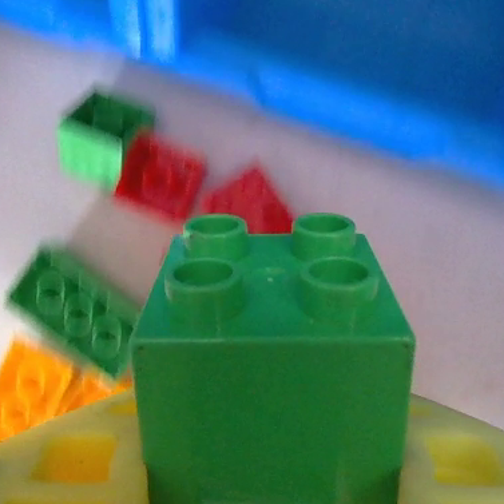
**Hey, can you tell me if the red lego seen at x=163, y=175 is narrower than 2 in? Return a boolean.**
True

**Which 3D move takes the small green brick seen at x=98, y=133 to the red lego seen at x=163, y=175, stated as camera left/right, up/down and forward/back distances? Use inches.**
Right: 1.1 in, then down: 0.7 in, then forward: 0.0 in.

